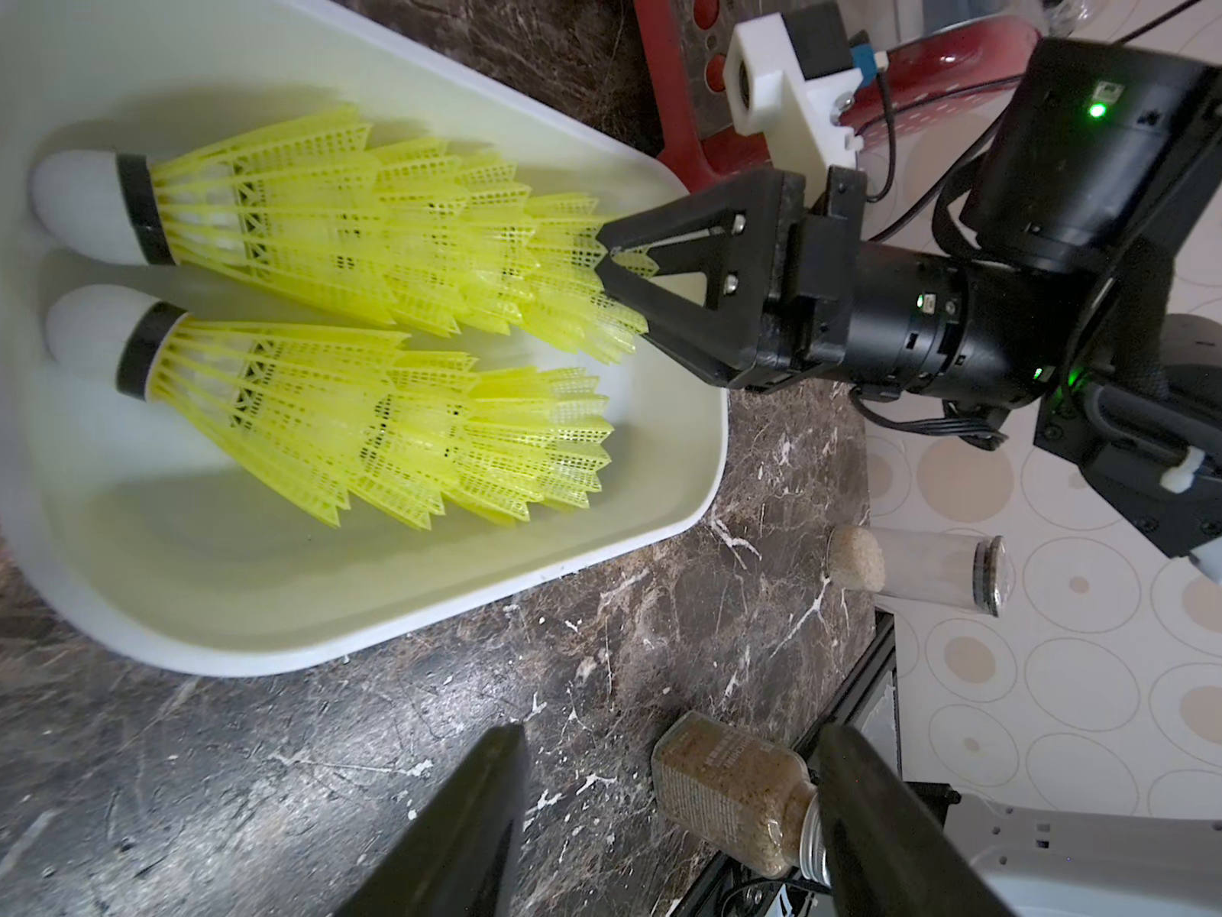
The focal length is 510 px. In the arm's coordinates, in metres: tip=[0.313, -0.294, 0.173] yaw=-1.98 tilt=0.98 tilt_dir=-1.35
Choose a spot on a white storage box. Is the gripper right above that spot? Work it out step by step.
White storage box: pixel (135, 93)
Going straight down, the gripper lands at: (347, 610)
Offset right in the image ≈ -0.064 m
Offset up in the image ≈ 0.142 m
Image right, in the arm's axes = (cos(yaw), sin(yaw)) = (cos(-1.98), sin(-1.98)) = (-0.398, -0.917)
Image up, in the arm's axes = (-sin(yaw), cos(yaw)) = (0.917, -0.398)
Move = offset right × image right + offset up × image up = -0.064 × (-0.398, -0.917) + 0.142 × (0.917, -0.398) = (0.156, 0.002) m
New position = tip + move = (0.313, -0.294) + (0.156, 0.002) = (0.469, -0.292) m
Distance to move = √(0.156² + 0.002²) = 0.156 m
Lined up (within 0.02 m)? 0.156 ≥ 0.02, so no
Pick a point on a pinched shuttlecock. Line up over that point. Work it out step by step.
Pinched shuttlecock: pixel (262, 208)
Going straight down, the gripper lands at: (347, 610)
Offset right in the image ≈ -0.039 m
Offset up in the image ≈ 0.118 m
Image right, in the arm's axes = (cos(yaw), sin(yaw)) = (cos(-1.98), sin(-1.98)) = (-0.398, -0.917)
Image up, in the arm's axes = (-sin(yaw), cos(yaw)) = (0.917, -0.398)
Move = offset right × image right + offset up × image up = -0.039 × (-0.398, -0.917) + 0.118 × (0.917, -0.398) = (0.124, -0.011) m
New position = tip + move = (0.313, -0.294) + (0.124, -0.011) = (0.437, -0.305) m
Distance to move = √(0.124² + (-0.011)²) = 0.124 m
Lined up before moving (within 0.02 m)? 0.124 ≥ 0.02, so no
